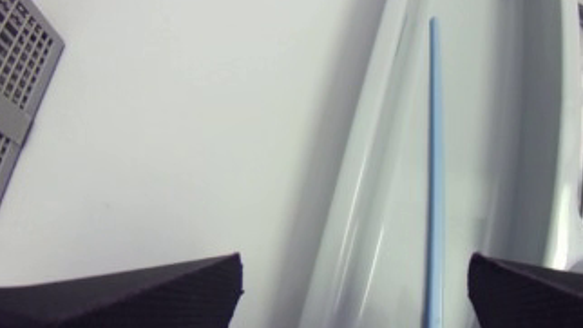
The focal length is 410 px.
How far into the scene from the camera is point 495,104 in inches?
7.78

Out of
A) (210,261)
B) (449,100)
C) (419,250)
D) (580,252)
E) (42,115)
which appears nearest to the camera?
(210,261)

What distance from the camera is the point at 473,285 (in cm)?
9.5

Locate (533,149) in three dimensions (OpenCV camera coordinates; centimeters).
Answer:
(10.9, -0.6, 16.4)

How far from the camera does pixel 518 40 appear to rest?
0.207 metres

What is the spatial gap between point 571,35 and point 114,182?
0.243 m

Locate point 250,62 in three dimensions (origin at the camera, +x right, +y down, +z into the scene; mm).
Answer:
(-24, -57, 228)

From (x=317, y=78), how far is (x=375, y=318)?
4.95 inches

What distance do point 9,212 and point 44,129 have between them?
0.058 m

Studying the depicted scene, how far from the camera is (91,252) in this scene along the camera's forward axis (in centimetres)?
20.2

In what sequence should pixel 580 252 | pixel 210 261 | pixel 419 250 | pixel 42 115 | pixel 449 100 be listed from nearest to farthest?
pixel 210 261 → pixel 580 252 → pixel 419 250 → pixel 449 100 → pixel 42 115

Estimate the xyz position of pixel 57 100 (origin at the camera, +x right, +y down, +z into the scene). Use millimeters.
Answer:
(-159, -41, 241)

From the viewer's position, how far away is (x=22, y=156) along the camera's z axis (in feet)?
0.757

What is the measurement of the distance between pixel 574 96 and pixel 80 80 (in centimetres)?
28.0

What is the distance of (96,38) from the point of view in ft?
0.836

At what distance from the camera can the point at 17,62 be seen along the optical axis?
0.695 feet

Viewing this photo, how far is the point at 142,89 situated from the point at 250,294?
0.439 feet

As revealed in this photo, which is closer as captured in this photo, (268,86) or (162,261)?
(162,261)

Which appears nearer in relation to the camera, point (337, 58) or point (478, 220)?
point (478, 220)

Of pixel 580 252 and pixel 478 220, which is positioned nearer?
pixel 580 252

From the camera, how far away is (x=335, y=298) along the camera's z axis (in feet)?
0.458

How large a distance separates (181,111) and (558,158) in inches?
7.40

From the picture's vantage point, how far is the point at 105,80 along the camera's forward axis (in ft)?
0.788
